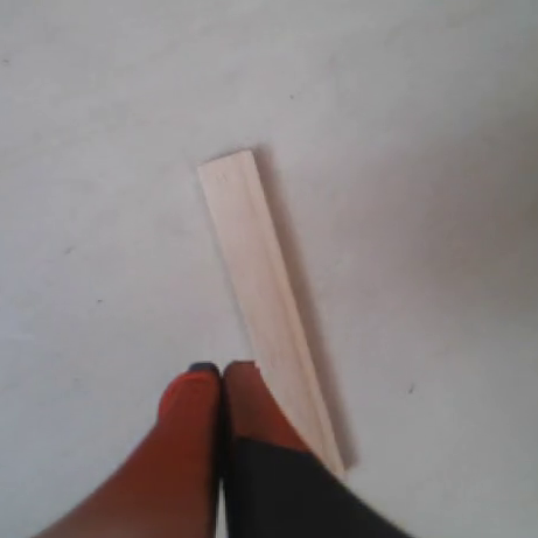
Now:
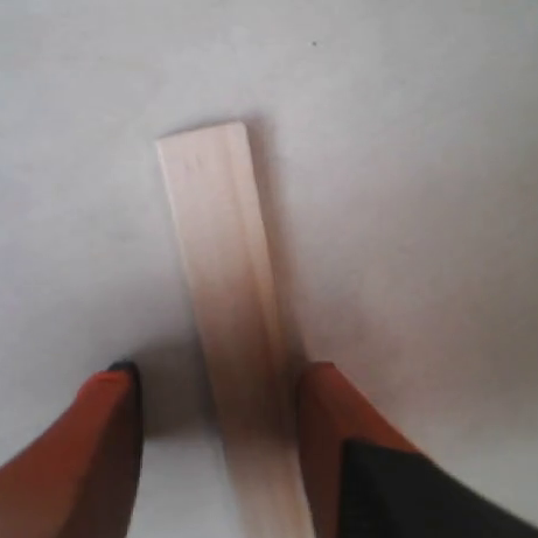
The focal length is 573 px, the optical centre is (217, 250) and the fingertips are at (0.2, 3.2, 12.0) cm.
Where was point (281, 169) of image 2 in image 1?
[279, 178]
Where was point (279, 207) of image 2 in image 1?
[280, 203]
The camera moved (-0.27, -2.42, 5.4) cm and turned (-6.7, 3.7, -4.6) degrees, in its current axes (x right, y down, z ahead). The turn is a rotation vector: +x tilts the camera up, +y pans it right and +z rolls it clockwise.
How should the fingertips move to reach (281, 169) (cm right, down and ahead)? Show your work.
Match in image 1: (279, 178)
Lens distortion: small
With the camera's turn undone = (279, 178) rotated by (6.7, -3.7, 4.6) degrees = (251, 113)
Disparity in y = 113 - 169 = -56 px
Pixels from centre = 113 - 250 = -137 px
Depth = (focal length * move down - pixels from centre * move ahead) / disparity = (573 * (-2.42) - (-137) * 5.4) / (-56) = (-1386.66 - (-739.8)) / (-56) = -646.86 / (-56) = 11.6 cm
Right of the camera = (x - centre x) * depth / focal length = (281 - 217) * 11.6 / 573 = 1.3 cm
Down from the camera = (y - centre y) * depth / focal length = (169 - 250) * 11.6 / 573 = -1.6 cm
Offset = (right, down, depth) - fingertips = (1.3, -1.6, 11.6) - (0.2, 3.2, 12.0) = (1.1, -4.8, -0.4) cm
Between the fingers? no
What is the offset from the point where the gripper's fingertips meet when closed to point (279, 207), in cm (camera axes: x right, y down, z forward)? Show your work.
Match in image 1: (280, 203)
Lens distortion: small
With the camera's turn undone = (280, 203) rotated by (6.7, -3.7, 4.6) degrees = (250, 139)
Disparity in y = 139 - 207 = -68 px
Pixels from centre = 139 - 250 = -111 px
Depth = (focal length * move down - pixels from centre * move ahead) / disparity = (573 * (-2.42) - (-111) * 5.4) / (-68) = (-1386.66 - (-599.4)) / (-68) = -787.26 / (-68) = 11.6 cm
Right of the camera = (x - centre x) * depth / focal length = (279 - 217) * 11.6 / 573 = 1.3 cm
Down from the camera = (y - centre y) * depth / focal length = (207 - 250) * 11.6 / 573 = -0.9 cm
Offset = (right, down, depth) - fingertips = (1.3, -0.9, 11.6) - (0.2, 3.2, 12.0) = (1.1, -4.1, -0.4) cm
Between the fingers? no
